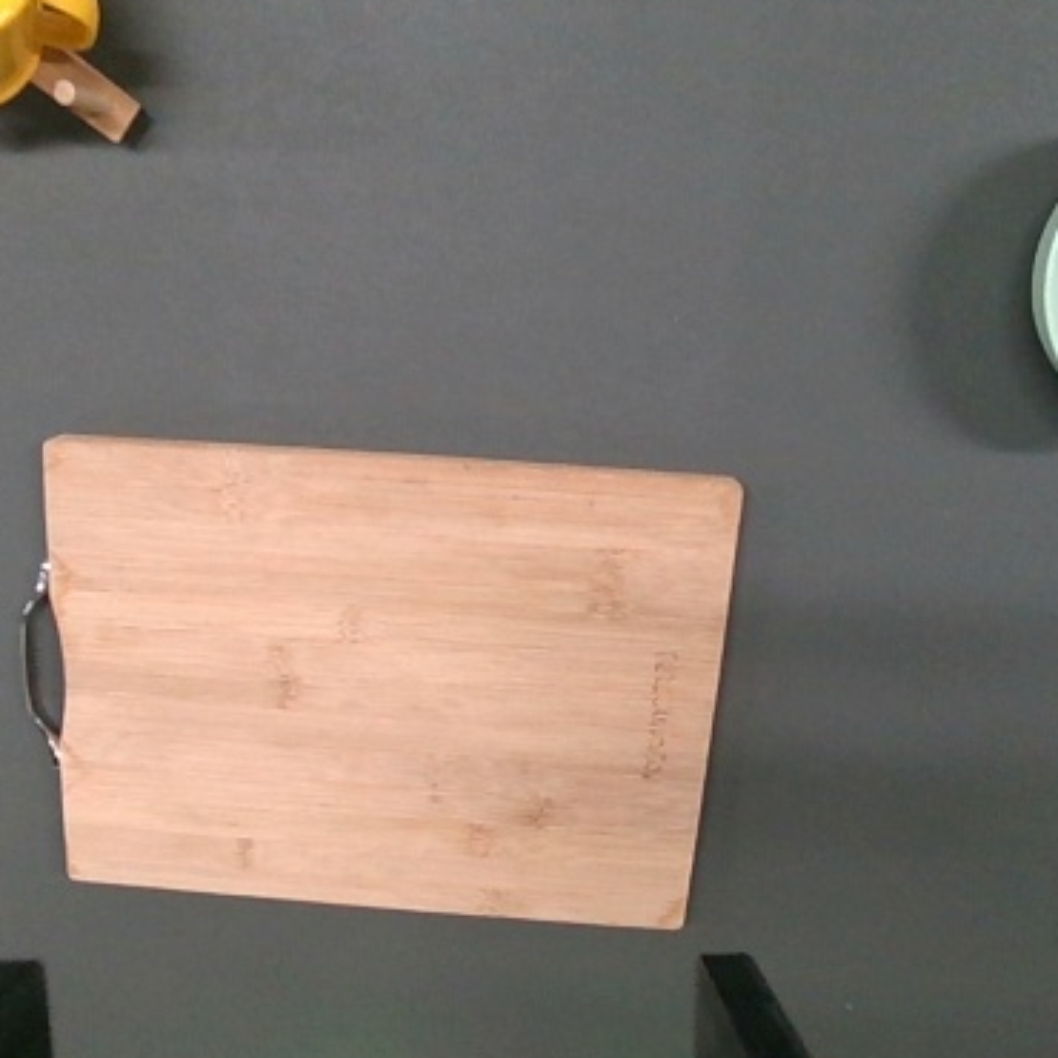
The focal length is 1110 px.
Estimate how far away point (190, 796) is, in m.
0.580
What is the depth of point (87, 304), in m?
0.520
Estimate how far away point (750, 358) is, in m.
0.510
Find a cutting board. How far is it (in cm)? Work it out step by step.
Position in the image: (370, 681)
Endpoints: (64, 657), (714, 704)
Size in pixels = sqrt((714 - 64)^2 + (704 - 657)^2) = 652 px
Actual size: about 32.7 cm
Distance from the camera = focal length * actual size / size in pixels = 1110 * 32.7 / 652 = 55.7 cm
